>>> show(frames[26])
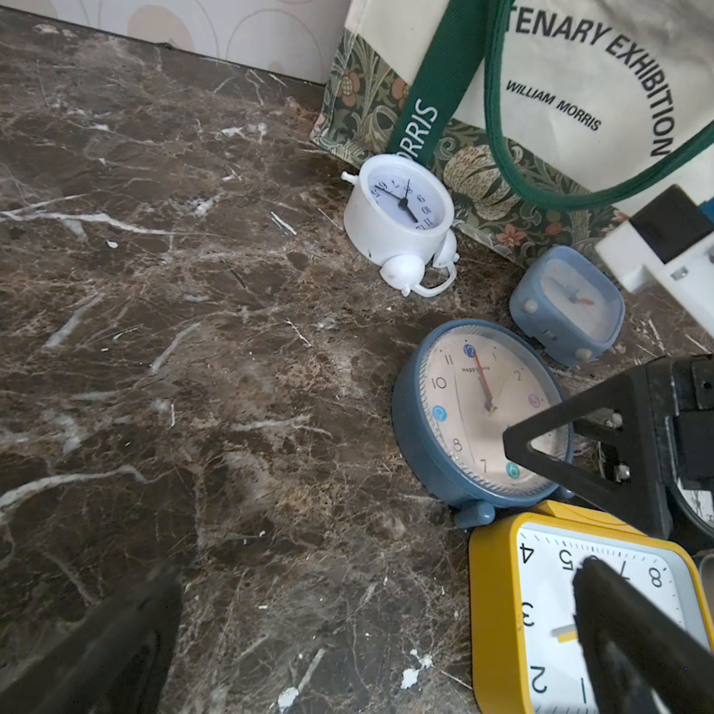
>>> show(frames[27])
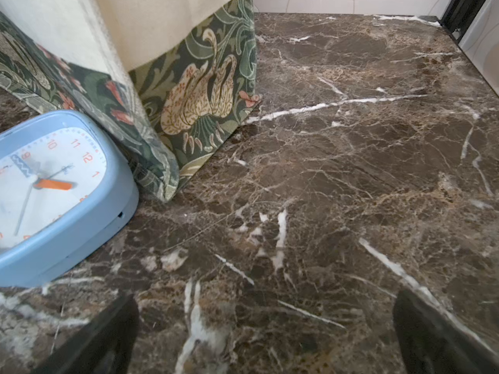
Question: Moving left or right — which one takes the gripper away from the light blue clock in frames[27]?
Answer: right

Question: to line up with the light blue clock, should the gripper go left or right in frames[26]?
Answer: right

